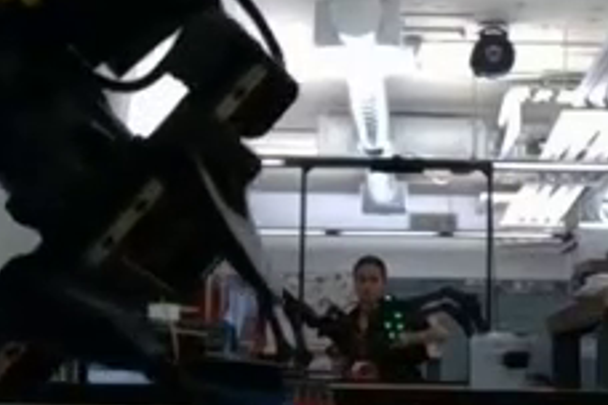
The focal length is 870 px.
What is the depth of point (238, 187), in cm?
35.2
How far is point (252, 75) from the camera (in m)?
0.35
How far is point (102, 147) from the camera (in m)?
0.34
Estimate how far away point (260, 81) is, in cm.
37.1
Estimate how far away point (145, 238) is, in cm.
39.8
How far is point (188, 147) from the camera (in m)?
0.32
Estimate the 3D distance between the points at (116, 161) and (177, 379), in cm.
9.2
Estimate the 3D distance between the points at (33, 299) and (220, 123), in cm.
9.6
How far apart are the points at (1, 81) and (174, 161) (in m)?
0.10
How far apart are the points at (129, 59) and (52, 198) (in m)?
0.09
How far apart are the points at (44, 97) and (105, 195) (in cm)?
5.1
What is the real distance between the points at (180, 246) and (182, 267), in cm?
1.2
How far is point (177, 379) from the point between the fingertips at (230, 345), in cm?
2.3
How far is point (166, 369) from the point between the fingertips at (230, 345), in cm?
2.4
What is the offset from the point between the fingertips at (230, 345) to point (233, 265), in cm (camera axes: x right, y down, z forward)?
0.2, -2.9, -0.4
